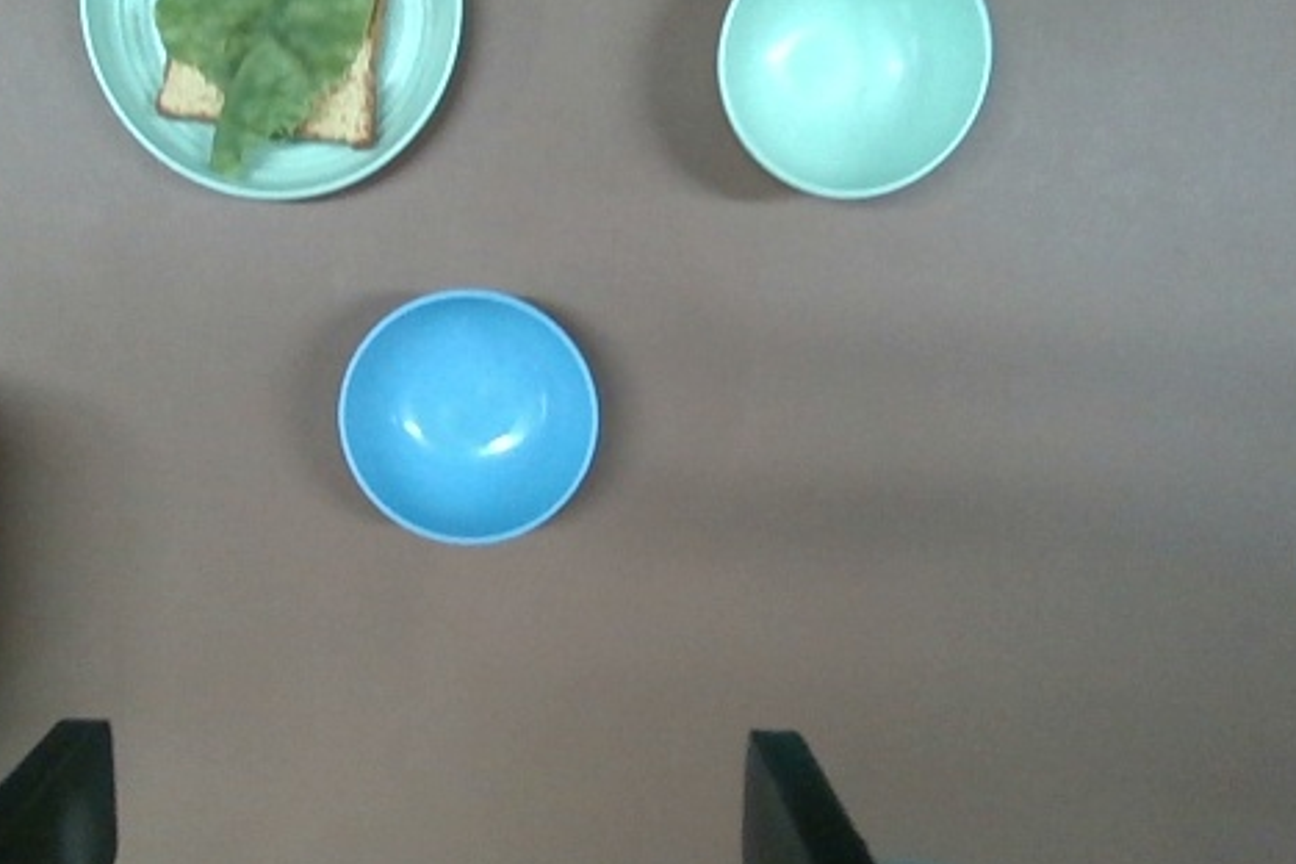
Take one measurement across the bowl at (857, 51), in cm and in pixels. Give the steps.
Physical size ≈ 13.5 cm
Edge pixels: (718, 56), (990, 56)
Size in pixels = 990 - 718 = 272 px
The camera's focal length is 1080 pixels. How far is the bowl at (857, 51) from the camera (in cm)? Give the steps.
Depth = focal length * physical size / size in pixels = 1080 * 13.5 / 272 = 53.6 cm
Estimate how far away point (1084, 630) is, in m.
0.629
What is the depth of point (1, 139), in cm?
59.4
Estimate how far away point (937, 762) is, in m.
0.644
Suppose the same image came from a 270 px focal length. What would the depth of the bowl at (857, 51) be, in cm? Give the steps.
Depth = focal length * physical size / size in pixels = 270 * 13.5 / 272 = 13.4 cm
